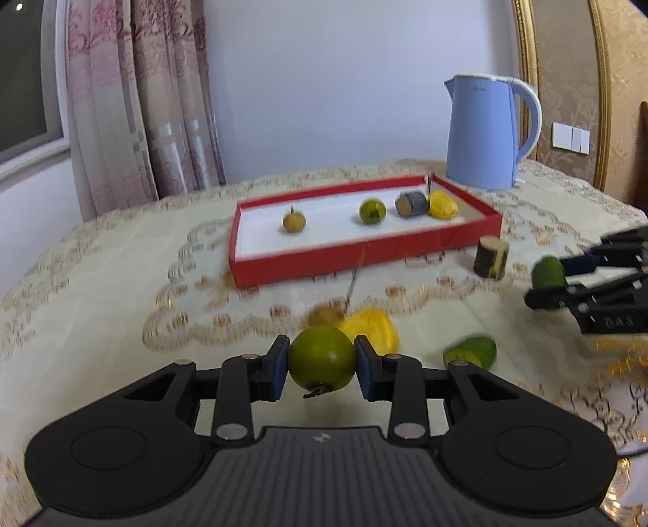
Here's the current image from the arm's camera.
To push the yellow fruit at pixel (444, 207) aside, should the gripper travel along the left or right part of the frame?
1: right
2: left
1
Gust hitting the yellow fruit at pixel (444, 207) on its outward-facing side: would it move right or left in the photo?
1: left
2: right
1
